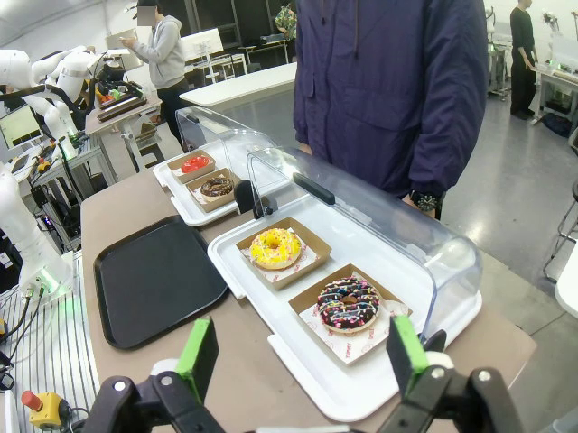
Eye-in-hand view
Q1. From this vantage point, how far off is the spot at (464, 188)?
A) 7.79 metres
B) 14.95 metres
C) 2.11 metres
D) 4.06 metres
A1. C)

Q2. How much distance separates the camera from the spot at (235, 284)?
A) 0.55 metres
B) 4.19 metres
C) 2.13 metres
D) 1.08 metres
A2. A)

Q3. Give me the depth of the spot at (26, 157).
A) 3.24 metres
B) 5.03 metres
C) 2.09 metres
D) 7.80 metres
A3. C)

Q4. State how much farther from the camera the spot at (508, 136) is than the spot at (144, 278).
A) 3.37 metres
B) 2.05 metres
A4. B)

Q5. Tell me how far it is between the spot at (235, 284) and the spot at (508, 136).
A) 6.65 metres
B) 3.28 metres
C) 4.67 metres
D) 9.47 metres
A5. B)

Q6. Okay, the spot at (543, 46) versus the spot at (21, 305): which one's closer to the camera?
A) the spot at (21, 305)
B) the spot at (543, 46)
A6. A)

